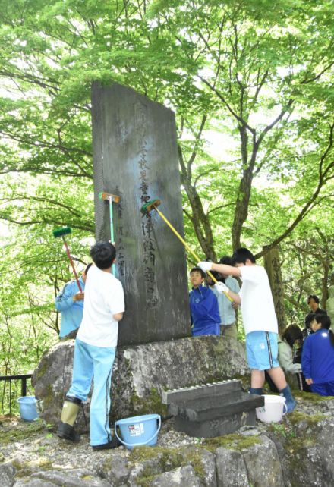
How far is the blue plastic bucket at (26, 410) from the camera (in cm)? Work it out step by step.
Opposite edges: (28, 395), (28, 421)
True size ≈ 35.5 cm
Size in pixels = 421 − 395 = 26 px
Focal length ≈ 410 px
Distance = focal length × true size / size in pixels = 410 × 35.5 / 26 = 559.8 cm
